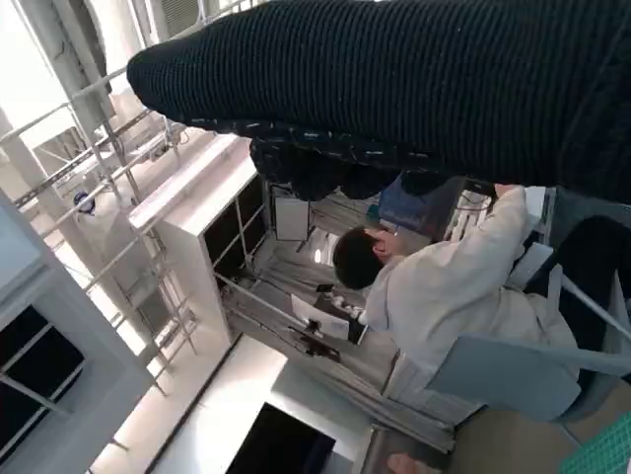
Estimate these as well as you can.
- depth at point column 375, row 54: 65 mm.
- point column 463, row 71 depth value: 61 mm.
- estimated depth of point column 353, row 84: 67 mm.
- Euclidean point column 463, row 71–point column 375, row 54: 15 mm.
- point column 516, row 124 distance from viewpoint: 60 mm.
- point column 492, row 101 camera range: 60 mm.
